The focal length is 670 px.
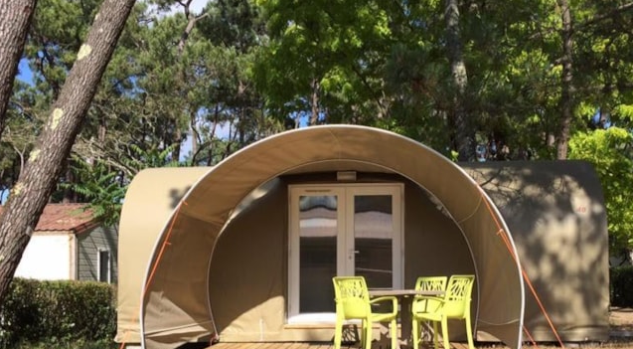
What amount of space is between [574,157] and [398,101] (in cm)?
472

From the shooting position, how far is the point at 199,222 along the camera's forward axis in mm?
7756

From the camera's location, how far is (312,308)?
8.59 metres

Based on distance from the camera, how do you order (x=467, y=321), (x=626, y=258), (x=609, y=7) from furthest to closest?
1. (x=626, y=258)
2. (x=609, y=7)
3. (x=467, y=321)

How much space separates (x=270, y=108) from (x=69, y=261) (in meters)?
7.40

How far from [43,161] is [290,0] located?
7.45 metres

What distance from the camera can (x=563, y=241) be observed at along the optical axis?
25.6 ft

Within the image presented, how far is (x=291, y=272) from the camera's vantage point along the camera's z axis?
28.3 ft

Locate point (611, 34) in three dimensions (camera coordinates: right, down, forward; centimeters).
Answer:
(360, -171, 808)

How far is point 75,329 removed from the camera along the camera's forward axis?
9.89 meters

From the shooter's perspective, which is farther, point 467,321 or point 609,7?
point 609,7

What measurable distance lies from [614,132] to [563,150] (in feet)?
10.2

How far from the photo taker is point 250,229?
28.3ft

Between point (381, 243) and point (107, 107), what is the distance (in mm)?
13720

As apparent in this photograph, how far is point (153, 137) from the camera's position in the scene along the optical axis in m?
22.4

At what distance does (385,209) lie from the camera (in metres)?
8.61

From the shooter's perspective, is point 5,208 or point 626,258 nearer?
point 5,208

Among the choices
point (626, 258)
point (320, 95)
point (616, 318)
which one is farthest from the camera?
point (626, 258)

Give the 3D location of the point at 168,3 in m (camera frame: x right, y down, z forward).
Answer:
(-4.89, -5.66, 22.60)

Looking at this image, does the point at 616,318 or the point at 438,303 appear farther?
the point at 616,318

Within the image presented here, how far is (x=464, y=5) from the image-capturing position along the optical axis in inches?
494

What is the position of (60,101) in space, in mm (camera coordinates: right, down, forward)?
(-2716, -769, 7276)

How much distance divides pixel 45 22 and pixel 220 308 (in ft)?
47.2
